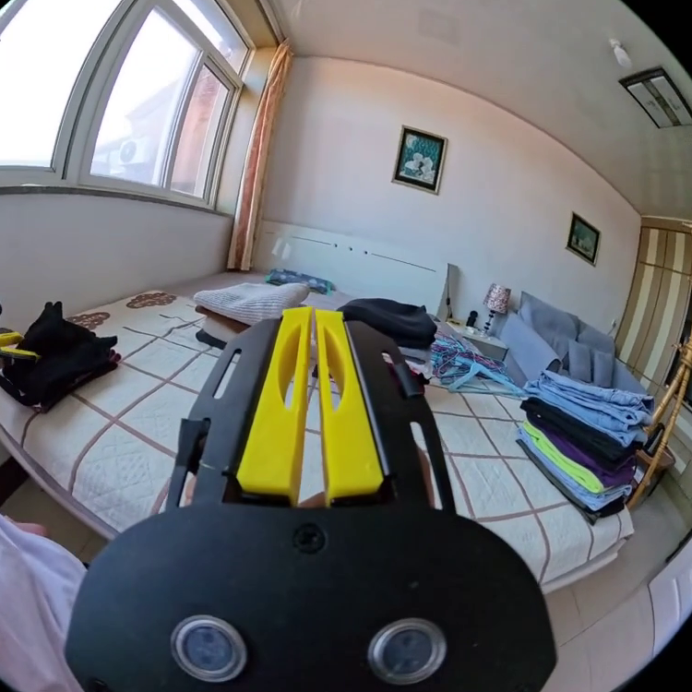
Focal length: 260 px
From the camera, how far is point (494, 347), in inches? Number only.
69
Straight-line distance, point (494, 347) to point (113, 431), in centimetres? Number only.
208
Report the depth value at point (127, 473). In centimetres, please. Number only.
25
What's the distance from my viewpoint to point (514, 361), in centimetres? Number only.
165
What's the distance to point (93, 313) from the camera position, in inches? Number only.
24
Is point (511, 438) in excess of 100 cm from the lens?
No.
